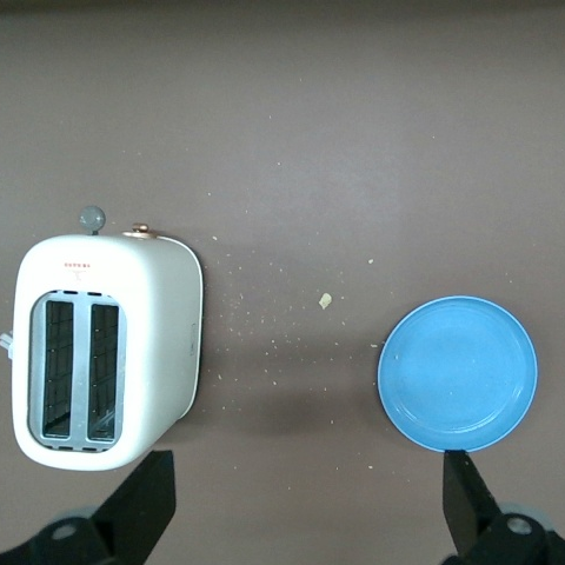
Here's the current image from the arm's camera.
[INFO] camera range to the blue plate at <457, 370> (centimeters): 57.7
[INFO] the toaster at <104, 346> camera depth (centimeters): 43.0
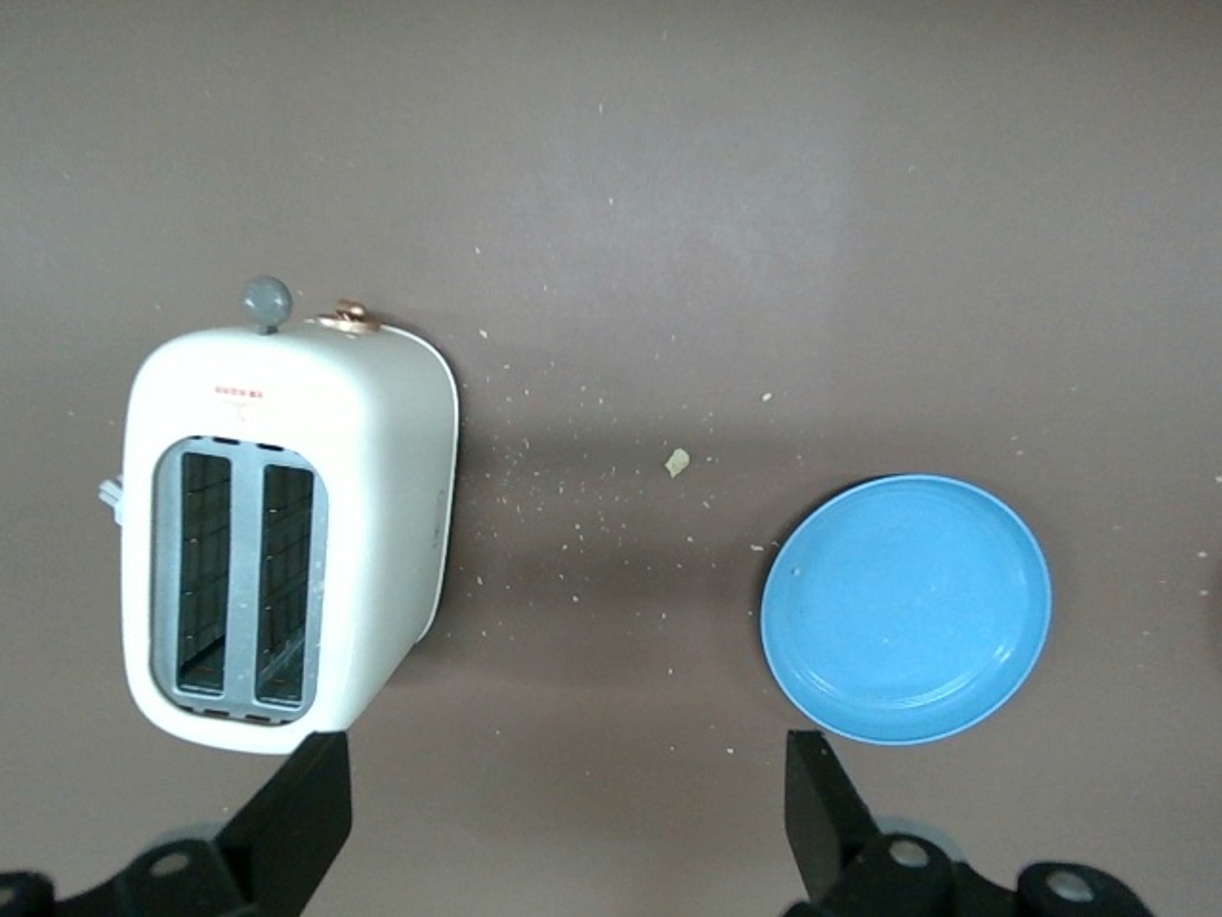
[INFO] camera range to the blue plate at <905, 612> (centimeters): 52.4
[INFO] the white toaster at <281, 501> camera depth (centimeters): 37.3
